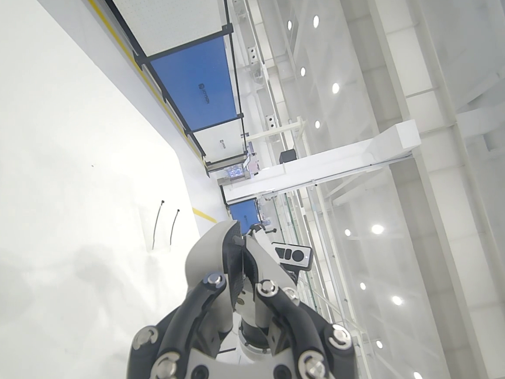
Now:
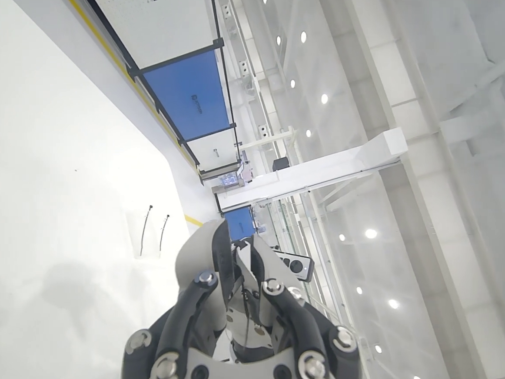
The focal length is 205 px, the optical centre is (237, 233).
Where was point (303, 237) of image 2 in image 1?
[307, 231]
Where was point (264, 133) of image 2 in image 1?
[272, 124]
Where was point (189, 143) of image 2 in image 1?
[195, 133]
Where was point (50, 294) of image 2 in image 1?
[68, 284]
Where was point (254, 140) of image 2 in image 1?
[261, 131]
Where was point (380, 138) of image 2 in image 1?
[392, 130]
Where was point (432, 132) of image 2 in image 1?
[448, 125]
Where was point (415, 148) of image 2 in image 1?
[428, 142]
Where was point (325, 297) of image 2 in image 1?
[328, 291]
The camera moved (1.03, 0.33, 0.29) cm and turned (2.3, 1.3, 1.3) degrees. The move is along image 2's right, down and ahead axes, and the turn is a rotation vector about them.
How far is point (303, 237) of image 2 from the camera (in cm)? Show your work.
Match in image 1: (307, 231)
Lens distortion: small
With the camera's turn undone = (307, 231) rotated by (-2.3, -1.3, -1.3) degrees = (302, 238)
Shift in x = 302 - 303 = -1 px, too small to triangulate
Estimated depth: about 525.4 cm
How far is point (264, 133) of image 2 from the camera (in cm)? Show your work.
Match in image 1: (272, 124)
Lens distortion: small
With the camera's turn undone = (272, 124) rotated by (-2.3, -1.3, -1.3) degrees = (264, 134)
Shift in y = 134 - 133 = 1 px, too small to triangulate
Estimated depth: about 451.6 cm
